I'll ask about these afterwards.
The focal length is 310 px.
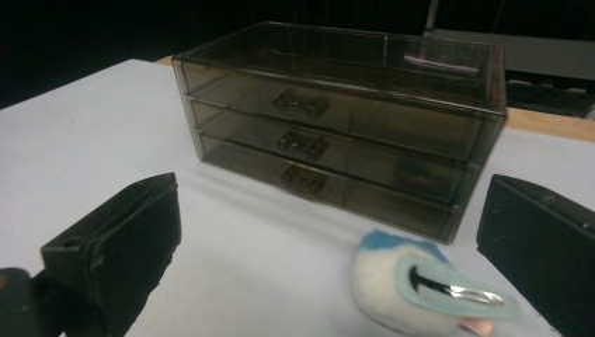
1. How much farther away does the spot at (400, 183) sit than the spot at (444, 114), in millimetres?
38
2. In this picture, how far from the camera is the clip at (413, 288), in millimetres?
157
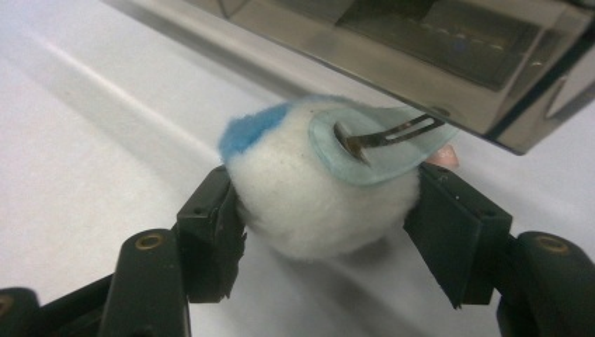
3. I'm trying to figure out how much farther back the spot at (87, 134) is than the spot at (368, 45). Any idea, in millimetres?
91
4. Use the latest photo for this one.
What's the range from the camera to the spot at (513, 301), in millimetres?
61
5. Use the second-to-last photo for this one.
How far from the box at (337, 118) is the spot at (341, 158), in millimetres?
32
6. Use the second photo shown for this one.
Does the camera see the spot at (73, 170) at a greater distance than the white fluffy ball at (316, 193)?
Yes.
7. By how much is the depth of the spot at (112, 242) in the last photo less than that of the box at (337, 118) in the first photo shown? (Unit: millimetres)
77
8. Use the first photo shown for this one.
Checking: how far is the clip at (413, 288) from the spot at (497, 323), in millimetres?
63
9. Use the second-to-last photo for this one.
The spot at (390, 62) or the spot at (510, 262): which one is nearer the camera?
spot at (510, 262)
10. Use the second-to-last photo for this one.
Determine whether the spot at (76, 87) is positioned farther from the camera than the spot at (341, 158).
Yes.
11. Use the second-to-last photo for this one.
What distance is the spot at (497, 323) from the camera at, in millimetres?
173
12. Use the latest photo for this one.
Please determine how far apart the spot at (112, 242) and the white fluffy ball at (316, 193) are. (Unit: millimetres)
101
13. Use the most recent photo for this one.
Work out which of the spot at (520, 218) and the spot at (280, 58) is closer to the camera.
spot at (520, 218)
